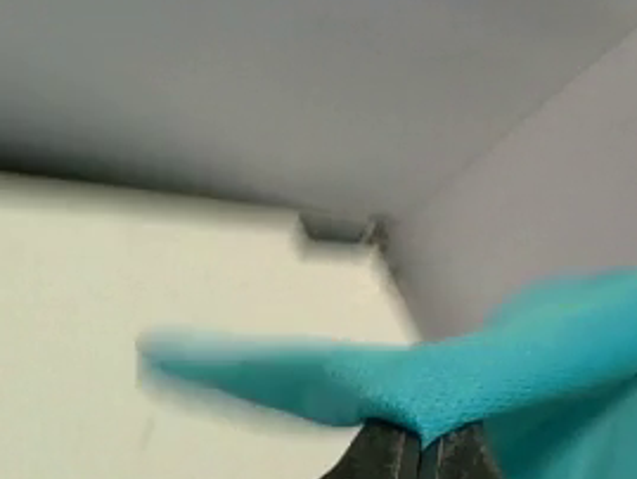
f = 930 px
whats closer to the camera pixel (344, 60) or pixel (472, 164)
pixel (344, 60)
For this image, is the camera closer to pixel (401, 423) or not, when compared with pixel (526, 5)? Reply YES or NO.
YES
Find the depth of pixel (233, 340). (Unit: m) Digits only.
0.819
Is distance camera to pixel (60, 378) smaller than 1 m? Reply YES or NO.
YES
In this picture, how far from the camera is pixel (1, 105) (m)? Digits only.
0.762
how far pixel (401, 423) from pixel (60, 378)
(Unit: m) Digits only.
0.589
